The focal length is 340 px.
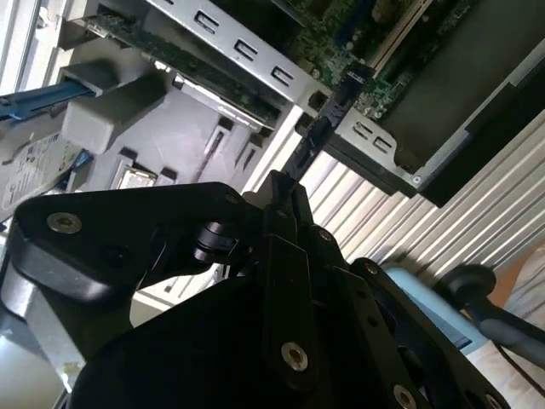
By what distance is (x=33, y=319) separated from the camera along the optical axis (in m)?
0.068

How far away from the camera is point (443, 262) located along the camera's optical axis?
1.477ft

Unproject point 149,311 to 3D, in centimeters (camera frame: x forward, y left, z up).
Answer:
(48.6, 17.8, -15.6)

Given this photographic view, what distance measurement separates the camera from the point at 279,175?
0.503 ft

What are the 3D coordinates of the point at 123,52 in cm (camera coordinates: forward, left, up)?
(31.7, 14.1, 14.4)

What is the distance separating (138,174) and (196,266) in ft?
0.971

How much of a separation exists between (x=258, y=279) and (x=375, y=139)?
0.441 ft

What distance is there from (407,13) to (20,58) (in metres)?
0.366

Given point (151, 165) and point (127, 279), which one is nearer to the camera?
point (127, 279)

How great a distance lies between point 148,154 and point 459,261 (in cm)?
41.7

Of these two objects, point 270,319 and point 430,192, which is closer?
point 270,319

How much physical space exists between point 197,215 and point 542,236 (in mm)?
506

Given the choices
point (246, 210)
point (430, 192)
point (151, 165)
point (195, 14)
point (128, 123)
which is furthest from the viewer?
point (151, 165)

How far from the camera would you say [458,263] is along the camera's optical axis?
453 millimetres

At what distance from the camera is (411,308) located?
0.101 m

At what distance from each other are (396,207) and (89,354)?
15.51 inches

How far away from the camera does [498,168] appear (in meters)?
0.385

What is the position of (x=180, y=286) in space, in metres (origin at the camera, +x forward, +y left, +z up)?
(0.469, 0.127, -0.116)

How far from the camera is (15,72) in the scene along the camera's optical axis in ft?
1.085

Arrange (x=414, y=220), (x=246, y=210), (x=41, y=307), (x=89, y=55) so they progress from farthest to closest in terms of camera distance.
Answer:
(x=414, y=220) → (x=89, y=55) → (x=246, y=210) → (x=41, y=307)

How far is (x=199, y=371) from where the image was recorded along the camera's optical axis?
6.1 centimetres

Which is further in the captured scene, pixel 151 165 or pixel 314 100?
pixel 151 165

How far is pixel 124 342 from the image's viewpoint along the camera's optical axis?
59mm
